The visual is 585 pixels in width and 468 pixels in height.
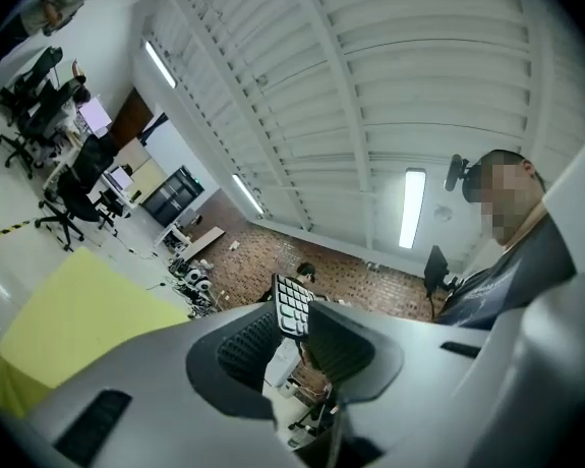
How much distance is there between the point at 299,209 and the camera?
319.9cm

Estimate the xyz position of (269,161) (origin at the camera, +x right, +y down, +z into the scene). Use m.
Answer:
(-0.385, -1.203, 2.366)

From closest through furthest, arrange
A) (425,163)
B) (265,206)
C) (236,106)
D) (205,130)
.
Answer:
(425,163), (236,106), (205,130), (265,206)

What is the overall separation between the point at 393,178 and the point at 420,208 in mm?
549

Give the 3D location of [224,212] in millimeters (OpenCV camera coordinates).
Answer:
(-2895, -914, 6159)

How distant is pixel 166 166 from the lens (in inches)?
220.48

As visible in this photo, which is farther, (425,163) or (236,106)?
(236,106)

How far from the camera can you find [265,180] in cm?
322.8

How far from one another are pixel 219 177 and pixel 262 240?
6.717 ft

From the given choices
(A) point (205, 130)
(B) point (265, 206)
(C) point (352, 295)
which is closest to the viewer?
(C) point (352, 295)

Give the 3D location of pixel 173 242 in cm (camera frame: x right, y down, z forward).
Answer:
(-444.9, 37.3, 491.4)

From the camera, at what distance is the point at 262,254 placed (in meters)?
3.673

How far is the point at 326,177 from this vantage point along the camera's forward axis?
2.233 metres

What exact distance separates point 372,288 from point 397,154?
192.8 cm

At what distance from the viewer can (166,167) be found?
5.629m

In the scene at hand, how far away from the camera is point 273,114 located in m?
1.774

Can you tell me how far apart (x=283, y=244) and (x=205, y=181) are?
6.854m

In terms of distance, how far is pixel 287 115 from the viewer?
1.689 meters

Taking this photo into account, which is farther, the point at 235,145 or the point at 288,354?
the point at 235,145

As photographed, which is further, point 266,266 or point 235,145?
point 266,266

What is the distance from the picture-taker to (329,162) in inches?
77.51

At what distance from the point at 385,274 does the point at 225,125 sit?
3923 millimetres

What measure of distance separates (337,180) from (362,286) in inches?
67.45
